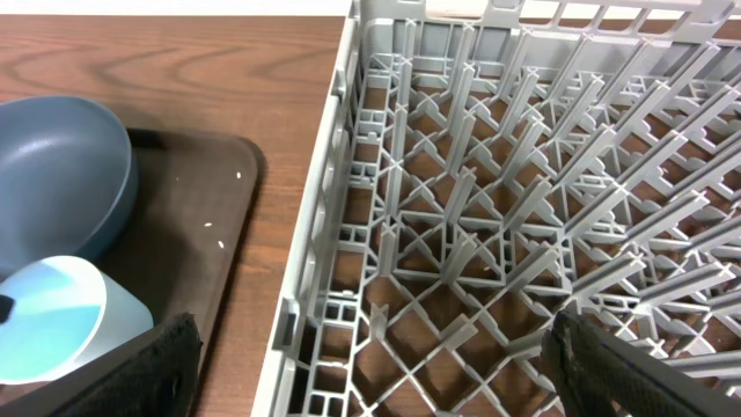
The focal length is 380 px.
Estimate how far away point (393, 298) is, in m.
0.309
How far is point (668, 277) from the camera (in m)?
0.302
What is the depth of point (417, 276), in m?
0.309
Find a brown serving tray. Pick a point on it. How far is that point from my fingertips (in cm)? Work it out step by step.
Where the fingertips would meet: pixel (366, 344), depth ≈ 9.5 cm
Brown serving tray: pixel (168, 261), depth ≈ 33.4 cm
Forward = object depth - fingertip depth = 33.4 - 9.5 = 23.9 cm
Right of the fingertips ≈ -17.7 cm
Down from the fingertips ≈ 1.4 cm
Straight-line distance = √(forward² + right² + down²) = √(23.9² + (-17.7)² + 1.4²) = 29.8 cm
